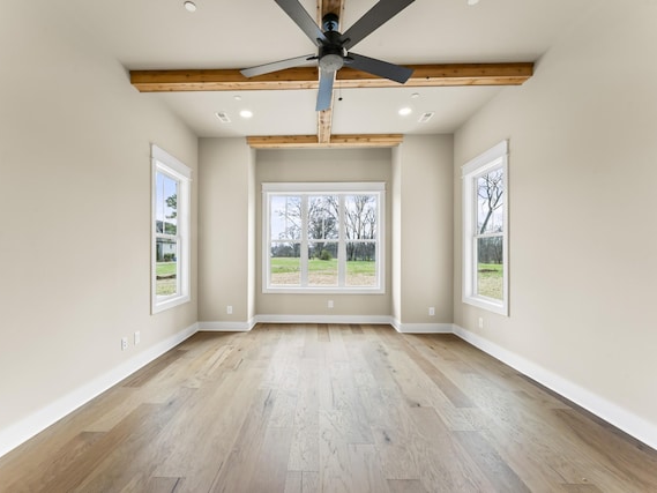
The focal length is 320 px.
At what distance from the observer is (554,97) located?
2817 millimetres

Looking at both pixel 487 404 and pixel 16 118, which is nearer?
pixel 16 118

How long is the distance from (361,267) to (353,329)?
109cm

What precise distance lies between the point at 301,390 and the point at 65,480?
1.58 metres

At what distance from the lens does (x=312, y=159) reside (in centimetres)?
531

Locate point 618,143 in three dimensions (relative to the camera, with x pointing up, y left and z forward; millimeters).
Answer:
(696, -1957, 2255)

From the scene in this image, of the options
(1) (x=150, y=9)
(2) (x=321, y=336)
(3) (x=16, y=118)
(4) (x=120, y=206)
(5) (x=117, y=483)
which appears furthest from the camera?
(2) (x=321, y=336)

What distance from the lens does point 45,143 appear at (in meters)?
2.10

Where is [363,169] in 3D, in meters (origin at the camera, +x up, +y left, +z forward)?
(1.29, -0.56, 5.35)

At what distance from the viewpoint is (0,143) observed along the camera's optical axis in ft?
5.88

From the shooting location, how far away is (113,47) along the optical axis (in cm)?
266

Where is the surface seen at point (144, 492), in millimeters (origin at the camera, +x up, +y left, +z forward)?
(-1194, 893, 1516)

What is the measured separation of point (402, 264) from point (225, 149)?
3165 millimetres

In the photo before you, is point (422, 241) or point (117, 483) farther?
point (422, 241)

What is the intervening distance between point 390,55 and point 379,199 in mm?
2669

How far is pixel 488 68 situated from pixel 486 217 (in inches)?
71.0

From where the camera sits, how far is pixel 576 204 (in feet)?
8.56

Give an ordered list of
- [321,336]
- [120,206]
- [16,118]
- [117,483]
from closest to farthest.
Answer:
1. [117,483]
2. [16,118]
3. [120,206]
4. [321,336]

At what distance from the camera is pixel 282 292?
5284 millimetres

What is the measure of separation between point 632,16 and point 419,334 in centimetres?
381

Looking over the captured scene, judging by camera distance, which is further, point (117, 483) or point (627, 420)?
point (627, 420)

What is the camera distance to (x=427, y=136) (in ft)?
15.8

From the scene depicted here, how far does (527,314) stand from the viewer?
3170mm
